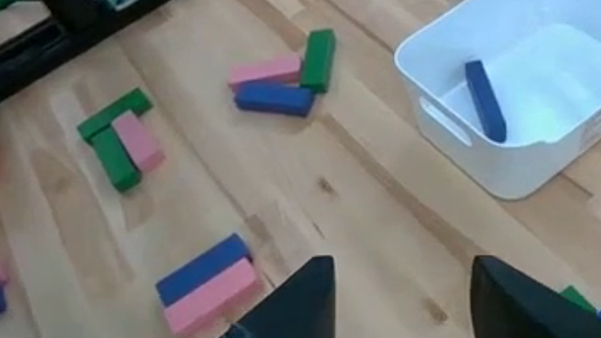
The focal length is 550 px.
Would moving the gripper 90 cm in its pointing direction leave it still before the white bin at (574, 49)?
No
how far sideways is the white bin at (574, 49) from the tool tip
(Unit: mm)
Around 179 mm to the right.
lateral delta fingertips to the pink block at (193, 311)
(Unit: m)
0.138 m to the left, approximately.
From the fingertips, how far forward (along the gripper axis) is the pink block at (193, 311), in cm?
25.9 cm or so.
